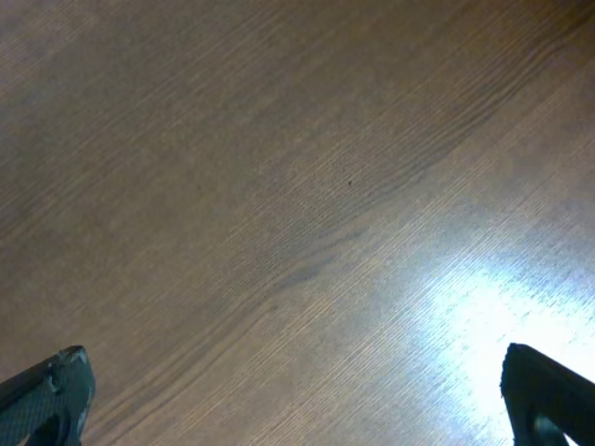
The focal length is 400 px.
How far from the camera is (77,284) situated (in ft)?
1.019

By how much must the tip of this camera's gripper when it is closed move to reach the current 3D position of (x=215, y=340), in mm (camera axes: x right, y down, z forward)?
(-64, 60, 227)

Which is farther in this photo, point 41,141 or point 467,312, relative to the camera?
point 467,312

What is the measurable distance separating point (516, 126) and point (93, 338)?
409 mm

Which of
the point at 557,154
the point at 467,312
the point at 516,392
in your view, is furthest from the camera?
the point at 557,154

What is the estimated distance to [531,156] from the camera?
375mm

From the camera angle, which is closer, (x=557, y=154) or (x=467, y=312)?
(x=467, y=312)

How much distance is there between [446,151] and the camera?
36.3 cm

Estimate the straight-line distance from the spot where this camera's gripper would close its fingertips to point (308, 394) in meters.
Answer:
0.258

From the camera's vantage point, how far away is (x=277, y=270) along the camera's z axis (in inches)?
13.12

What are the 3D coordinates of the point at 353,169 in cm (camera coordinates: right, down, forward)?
(4.9, -4.7, 35.0)

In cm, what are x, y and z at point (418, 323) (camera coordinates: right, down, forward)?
(10.3, 8.7, 34.7)

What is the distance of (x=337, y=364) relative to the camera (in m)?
0.335

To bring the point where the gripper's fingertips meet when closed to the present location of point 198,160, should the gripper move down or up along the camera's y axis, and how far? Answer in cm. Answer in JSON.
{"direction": "up", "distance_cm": 8.6}

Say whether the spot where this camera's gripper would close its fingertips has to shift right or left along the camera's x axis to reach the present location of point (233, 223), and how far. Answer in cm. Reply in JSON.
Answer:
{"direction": "left", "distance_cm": 5.0}

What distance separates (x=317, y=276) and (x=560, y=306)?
22.5 centimetres

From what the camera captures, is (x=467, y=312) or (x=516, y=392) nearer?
(x=516, y=392)

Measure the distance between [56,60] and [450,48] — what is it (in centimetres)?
34.4

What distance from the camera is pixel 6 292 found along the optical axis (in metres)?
0.303

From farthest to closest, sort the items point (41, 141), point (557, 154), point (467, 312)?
1. point (557, 154)
2. point (467, 312)
3. point (41, 141)

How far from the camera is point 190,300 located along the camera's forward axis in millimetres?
322

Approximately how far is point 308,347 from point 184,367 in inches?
3.96

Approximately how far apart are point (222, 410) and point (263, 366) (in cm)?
4.7

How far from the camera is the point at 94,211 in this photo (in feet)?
1.039

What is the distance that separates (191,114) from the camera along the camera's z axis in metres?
0.334

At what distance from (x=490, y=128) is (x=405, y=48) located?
106 millimetres

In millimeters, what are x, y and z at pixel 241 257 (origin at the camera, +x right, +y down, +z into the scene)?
(-47, 28, 330)
